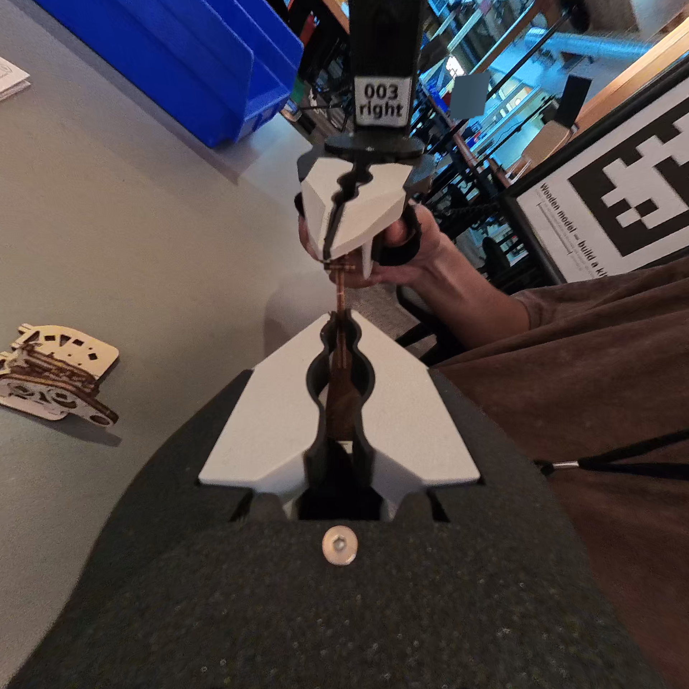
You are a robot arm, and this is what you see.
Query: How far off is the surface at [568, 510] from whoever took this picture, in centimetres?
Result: 18.8 cm
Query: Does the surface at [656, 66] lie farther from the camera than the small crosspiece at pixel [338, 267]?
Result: Yes
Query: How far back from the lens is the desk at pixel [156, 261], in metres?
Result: 0.210 m
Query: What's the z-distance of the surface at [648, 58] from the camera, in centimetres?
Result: 271.7 cm
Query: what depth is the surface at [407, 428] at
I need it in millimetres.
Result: 76 mm
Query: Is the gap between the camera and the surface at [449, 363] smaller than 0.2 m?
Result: No
